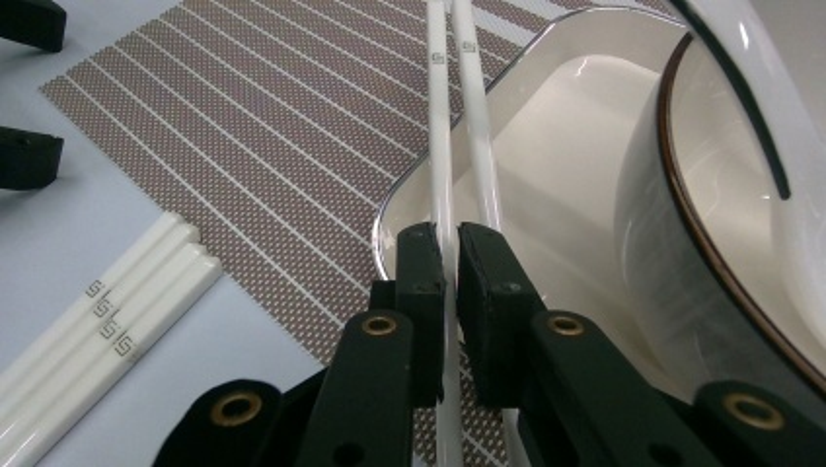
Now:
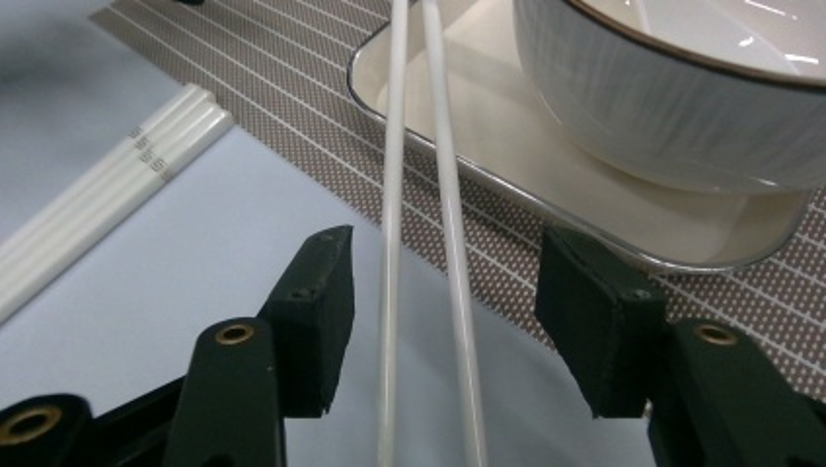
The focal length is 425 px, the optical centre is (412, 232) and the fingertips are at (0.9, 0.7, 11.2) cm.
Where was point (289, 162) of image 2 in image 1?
[289, 334]
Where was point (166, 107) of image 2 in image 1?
[136, 249]
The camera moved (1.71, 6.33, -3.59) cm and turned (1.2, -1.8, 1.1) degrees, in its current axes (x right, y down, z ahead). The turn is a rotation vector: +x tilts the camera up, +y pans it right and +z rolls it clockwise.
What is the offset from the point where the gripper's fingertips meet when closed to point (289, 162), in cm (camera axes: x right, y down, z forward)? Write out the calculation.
Match in image 1: (289, 334)
Lens distortion: small
Without the rotation = (289, 334) rotated by (-1.2, 1.8, -1.1) degrees = (305, 345)
Parallax in y = 345 - 162 = 183 px
Pixels from centre = 345 - 232 = 113 px
Depth = (focal length * move down - pixels from centre * move ahead) / parallax = (425 * 6.33 - 113 * (-3.59)) / 183 = (2690.25 - (-405.67)) / 183 = 3095.92 / 183 = 16.9 cm
Right of the camera = (x - centre x) * depth / focal length = (289 - 412) * 16.9 / 425 = -4.9 cm
Down from the camera = (y - centre y) * depth / focal length = (162 - 232) * 16.9 / 425 = -2.8 cm
From the fingertips = (right, down, depth) - fingertips = (-4.9, -2.8, 16.9) - (0.9, 0.7, 11.2) = (-5.8, -3.5, 5.7) cm
Is that point where the fingertips would close? no
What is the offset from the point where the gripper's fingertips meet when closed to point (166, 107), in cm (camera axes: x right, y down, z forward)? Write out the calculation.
Match in image 1: (136, 249)
Lens distortion: small
Without the rotation = (136, 249) rotated by (-1.2, 1.8, -1.1) degrees = (155, 263)
Parallax in y = 263 - 107 = 156 px
Pixels from centre = 263 - 232 = 31 px
Depth = (focal length * move down - pixels from centre * move ahead) / parallax = (425 * 6.33 - 31 * (-3.59)) / 156 = (2690.25 - (-111.29)) / 156 = 2801.54 / 156 = 18.0 cm
Right of the camera = (x - centre x) * depth / focal length = (166 - 412) * 18.0 / 425 = -10.4 cm
Down from the camera = (y - centre y) * depth / focal length = (107 - 232) * 18.0 / 425 = -5.3 cm
From the fingertips = (right, down, depth) - fingertips = (-10.4, -5.3, 18.0) - (0.9, 0.7, 11.2) = (-11.3, -6.0, 6.8) cm
Is that point where the fingertips would close? no
